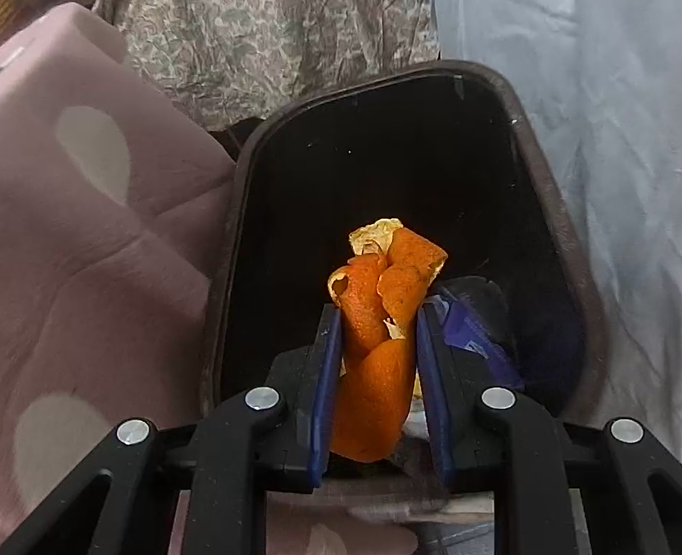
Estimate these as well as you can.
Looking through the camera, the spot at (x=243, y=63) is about 0.661 m away.
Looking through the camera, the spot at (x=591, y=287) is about 0.175 m away.
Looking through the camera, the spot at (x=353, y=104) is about 0.329 m away.
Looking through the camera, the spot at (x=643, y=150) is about 0.174 m away.
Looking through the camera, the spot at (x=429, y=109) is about 0.324 m away.
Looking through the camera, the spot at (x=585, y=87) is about 0.216 m away.
